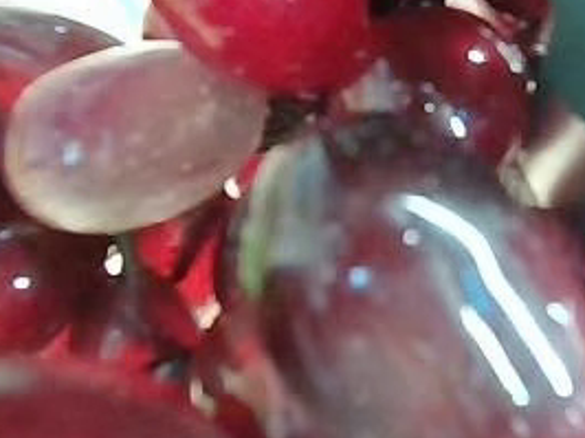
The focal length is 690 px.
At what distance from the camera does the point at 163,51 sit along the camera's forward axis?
8.3 cm

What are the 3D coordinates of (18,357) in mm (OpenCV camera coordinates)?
(-28, 14, 80)

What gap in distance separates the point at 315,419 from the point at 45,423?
0.077ft

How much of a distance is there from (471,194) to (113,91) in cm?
4.1

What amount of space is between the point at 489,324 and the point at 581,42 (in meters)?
0.03

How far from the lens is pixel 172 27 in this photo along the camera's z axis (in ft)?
0.25

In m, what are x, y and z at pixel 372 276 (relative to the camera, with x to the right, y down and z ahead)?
(0.007, 0.005, 0.064)

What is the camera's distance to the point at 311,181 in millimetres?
68

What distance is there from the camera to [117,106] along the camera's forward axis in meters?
0.08

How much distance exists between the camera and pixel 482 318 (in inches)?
2.44

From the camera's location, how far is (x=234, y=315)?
0.08m

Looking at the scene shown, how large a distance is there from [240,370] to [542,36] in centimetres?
4.8

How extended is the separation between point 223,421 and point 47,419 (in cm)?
1.8

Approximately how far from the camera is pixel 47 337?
0.294 feet

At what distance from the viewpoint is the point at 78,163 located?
7.9cm

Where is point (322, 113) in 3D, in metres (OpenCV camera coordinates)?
(0.003, -0.012, 0.078)

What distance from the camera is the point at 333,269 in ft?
0.21
